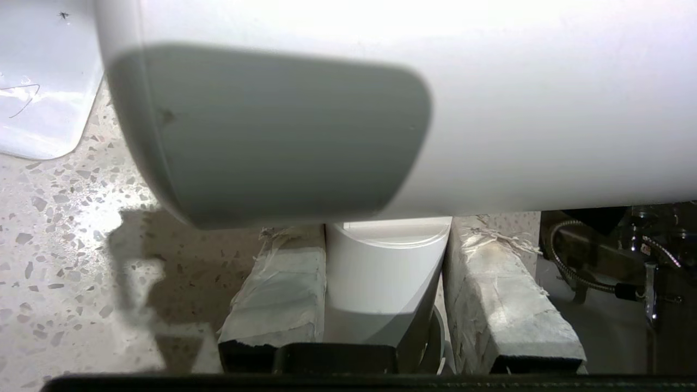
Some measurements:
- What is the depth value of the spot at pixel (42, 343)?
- Around 13.8 centimeters.
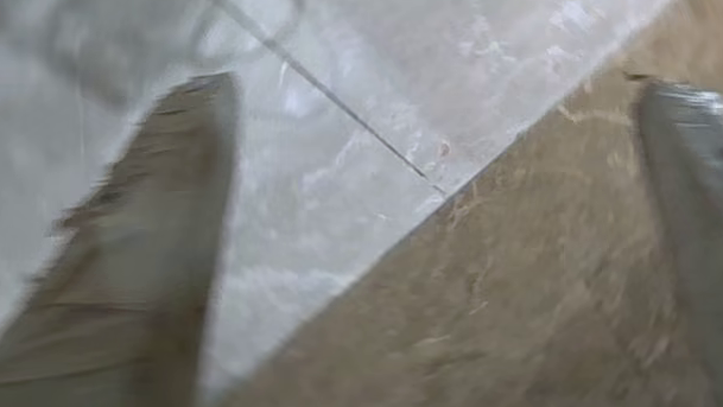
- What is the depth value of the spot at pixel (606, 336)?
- Around 55.1 centimeters.
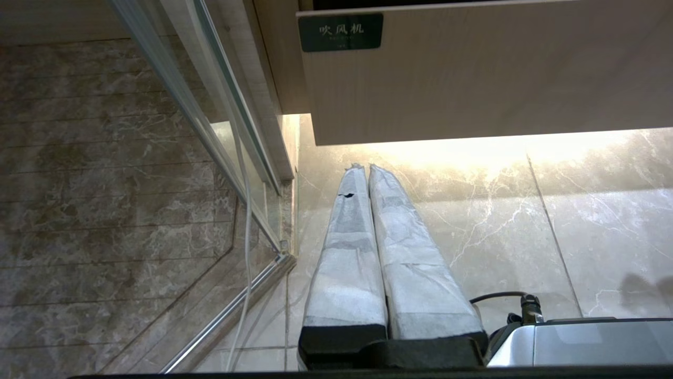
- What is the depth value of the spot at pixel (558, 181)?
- Around 77.0 centimeters.
